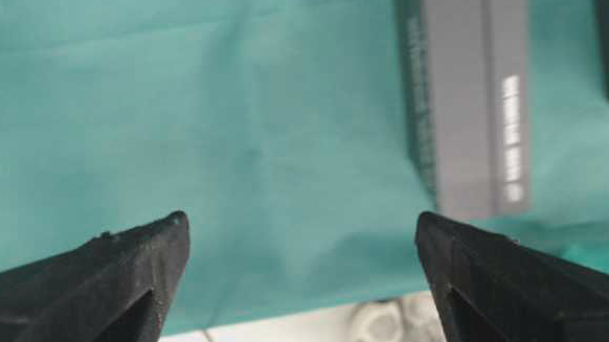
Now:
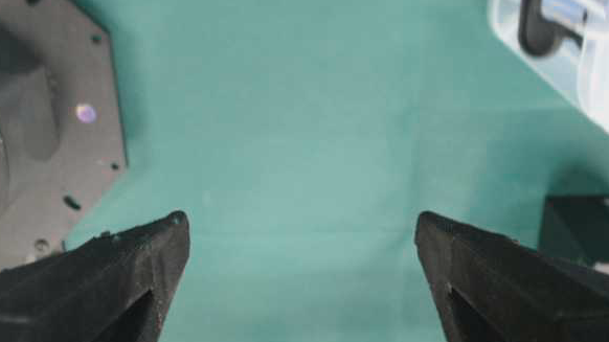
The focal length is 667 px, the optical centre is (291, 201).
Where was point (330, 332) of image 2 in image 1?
[186, 155]
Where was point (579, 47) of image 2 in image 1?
out of view
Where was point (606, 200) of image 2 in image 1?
out of view
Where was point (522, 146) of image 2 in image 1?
out of view
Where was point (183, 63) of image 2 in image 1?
out of view
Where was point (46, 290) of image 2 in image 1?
on the gripper
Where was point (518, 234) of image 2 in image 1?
[370, 1]
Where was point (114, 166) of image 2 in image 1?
out of view
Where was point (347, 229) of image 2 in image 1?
[173, 21]
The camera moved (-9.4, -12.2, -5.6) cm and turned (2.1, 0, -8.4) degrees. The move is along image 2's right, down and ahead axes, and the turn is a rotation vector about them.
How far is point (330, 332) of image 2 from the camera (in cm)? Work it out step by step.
Match in image 1: (186, 155)
Lens distortion: small
Without the rotation = (186, 155) rotated by (-2.1, 0, 8.4) degrees = (192, 165)
Disparity in y = 165 − 332 = -167 px
Pixels from centre = 165 − 201 = -36 px
Depth = (focal length × move down − pixels from centre × move ahead) / disparity = (667 × (-12.2) − (-36) × (-5.6)) / (-167) = (-8137.4 − 201.6) / (-167) = -8339 / (-167) = 49.9 cm
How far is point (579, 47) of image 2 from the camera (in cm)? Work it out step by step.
Match in image 1: out of view, so can't triangulate
Depth by eye ≈ 28.7 cm
